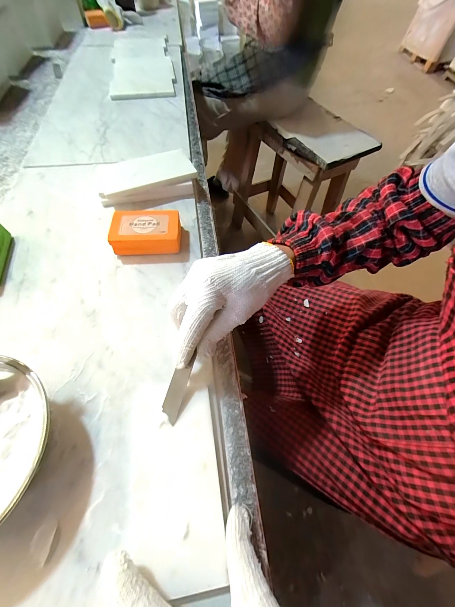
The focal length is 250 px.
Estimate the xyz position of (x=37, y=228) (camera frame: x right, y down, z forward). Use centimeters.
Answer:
(-29.3, -11.6, 37.9)

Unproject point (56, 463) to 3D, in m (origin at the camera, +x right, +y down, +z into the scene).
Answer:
(-0.157, 0.147, 0.226)

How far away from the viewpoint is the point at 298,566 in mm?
763

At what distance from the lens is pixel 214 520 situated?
0.668 ft

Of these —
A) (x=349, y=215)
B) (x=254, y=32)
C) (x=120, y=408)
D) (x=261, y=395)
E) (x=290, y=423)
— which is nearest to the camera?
(x=120, y=408)

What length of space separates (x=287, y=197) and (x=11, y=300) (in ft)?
4.784

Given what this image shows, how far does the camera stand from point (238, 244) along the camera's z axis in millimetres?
1532

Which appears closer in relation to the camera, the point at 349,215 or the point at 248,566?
the point at 248,566

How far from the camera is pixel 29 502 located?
8.27 inches

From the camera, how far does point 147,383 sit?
0.264 metres

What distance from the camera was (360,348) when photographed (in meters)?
0.395

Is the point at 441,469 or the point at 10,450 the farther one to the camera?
the point at 441,469

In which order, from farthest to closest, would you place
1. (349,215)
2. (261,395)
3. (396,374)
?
(261,395) → (396,374) → (349,215)

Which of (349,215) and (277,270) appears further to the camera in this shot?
(349,215)

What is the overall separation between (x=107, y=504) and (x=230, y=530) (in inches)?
4.31

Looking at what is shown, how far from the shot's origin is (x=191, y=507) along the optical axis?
0.678 feet

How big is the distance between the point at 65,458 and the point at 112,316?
0.487 feet

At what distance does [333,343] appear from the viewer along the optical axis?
1.416ft

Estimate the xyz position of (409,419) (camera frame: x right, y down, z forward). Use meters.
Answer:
(0.218, 0.139, 0.294)

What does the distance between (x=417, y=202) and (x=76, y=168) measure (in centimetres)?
54.7

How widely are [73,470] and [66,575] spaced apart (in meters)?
0.070

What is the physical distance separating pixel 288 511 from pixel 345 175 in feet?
3.974

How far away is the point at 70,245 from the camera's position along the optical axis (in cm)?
36.3
